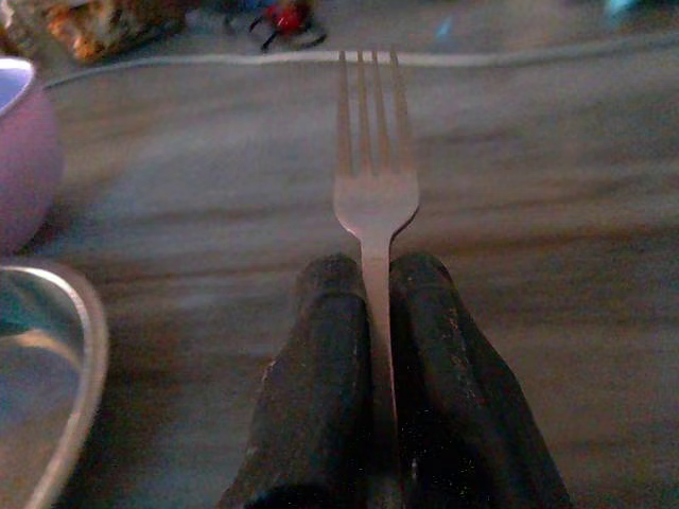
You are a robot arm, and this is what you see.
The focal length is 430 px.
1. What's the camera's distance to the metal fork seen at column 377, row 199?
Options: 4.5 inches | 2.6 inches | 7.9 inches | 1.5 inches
4.5 inches
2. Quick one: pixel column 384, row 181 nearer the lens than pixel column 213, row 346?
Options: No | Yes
Yes
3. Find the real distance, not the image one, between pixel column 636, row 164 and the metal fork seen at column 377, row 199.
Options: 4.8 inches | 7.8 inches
4.8 inches
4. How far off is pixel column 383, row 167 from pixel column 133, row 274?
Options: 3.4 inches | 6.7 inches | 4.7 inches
4.7 inches
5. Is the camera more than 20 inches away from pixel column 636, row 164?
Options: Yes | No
No
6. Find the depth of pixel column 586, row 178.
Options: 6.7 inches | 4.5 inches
6.7 inches
